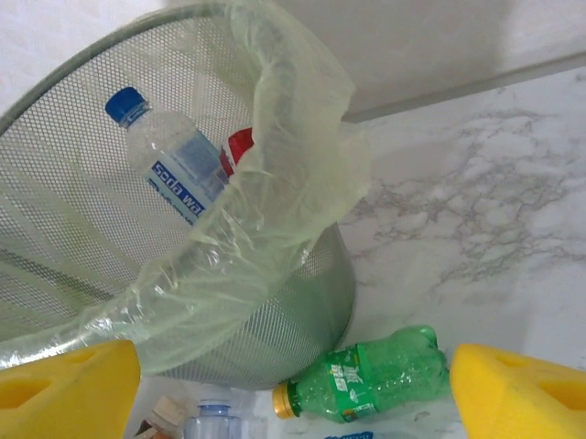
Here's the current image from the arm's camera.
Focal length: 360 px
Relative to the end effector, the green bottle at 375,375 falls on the right.
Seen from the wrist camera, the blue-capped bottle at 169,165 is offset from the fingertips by 11 centimeters left.
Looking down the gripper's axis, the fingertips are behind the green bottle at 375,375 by 15 centimeters.
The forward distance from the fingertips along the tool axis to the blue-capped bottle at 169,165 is 22 centimeters.
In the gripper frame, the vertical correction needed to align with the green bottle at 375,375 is 17 centimeters down.
